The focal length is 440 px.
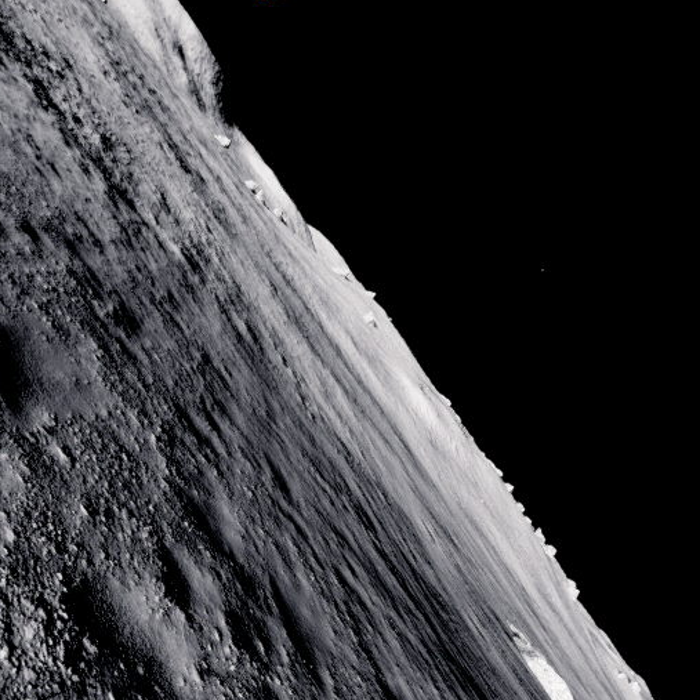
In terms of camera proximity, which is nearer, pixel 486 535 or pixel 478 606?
pixel 478 606

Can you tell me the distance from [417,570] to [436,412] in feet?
208

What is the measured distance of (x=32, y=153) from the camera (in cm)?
974

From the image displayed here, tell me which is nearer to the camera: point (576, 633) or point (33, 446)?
point (33, 446)

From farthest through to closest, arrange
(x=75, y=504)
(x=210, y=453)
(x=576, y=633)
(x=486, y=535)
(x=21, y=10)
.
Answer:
(x=576, y=633)
(x=486, y=535)
(x=21, y=10)
(x=210, y=453)
(x=75, y=504)

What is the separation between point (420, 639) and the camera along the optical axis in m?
9.51

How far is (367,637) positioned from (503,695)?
10.1 metres

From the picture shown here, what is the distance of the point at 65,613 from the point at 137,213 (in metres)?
15.3

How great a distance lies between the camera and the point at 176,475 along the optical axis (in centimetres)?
506

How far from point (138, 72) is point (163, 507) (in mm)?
67899

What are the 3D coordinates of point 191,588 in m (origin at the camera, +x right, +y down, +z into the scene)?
(-1.44, 2.16, 3.79)

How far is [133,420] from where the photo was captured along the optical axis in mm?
5098

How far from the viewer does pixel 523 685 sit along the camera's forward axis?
61.3 ft

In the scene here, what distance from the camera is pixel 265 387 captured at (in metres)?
14.3

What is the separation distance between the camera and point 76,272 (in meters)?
7.00

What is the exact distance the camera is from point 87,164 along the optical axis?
13594 millimetres

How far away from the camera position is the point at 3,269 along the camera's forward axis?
194 inches

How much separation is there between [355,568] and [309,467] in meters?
3.66

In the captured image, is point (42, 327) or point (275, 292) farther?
point (275, 292)

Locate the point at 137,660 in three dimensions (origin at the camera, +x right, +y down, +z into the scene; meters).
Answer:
(-1.42, 2.07, 2.75)

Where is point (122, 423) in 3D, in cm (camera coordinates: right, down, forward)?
(-260, 84, 482)

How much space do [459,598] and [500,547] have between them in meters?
48.2

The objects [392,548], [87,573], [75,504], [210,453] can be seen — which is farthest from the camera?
[392,548]
